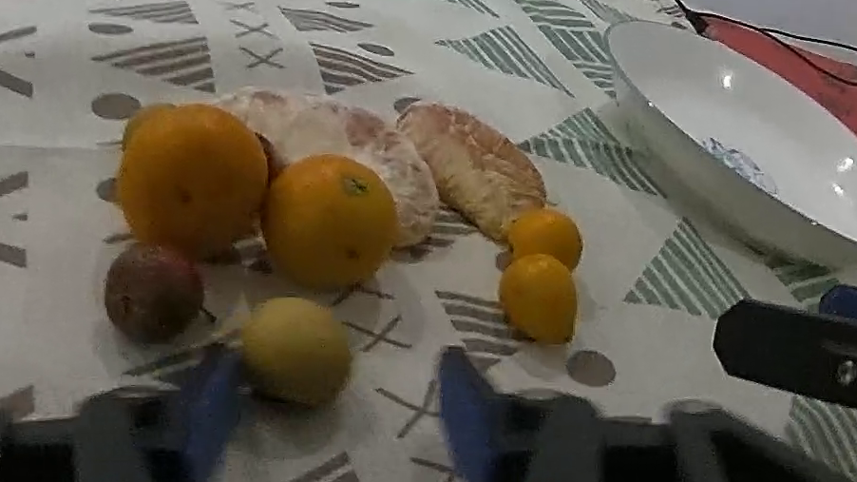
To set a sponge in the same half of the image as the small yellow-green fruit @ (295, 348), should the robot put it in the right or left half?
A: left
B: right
A
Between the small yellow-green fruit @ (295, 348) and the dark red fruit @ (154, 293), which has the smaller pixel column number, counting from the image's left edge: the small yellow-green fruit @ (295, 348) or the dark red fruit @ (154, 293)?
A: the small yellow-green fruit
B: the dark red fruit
B
